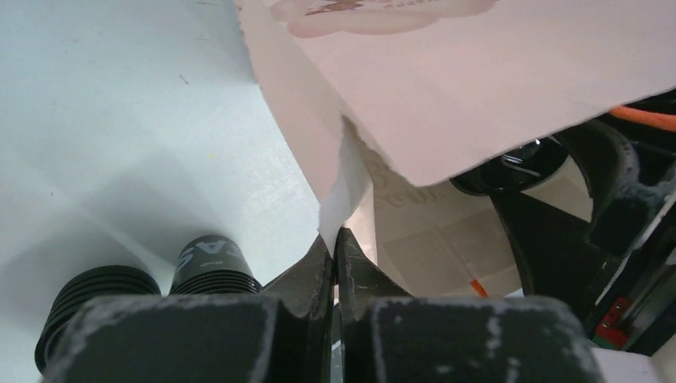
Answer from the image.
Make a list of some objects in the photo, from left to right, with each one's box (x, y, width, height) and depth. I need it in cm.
black ribbed cylinder: [34, 265, 126, 108]; 30.7 cm
black ribbed cylinder: [170, 235, 91, 59]; 29.6 cm

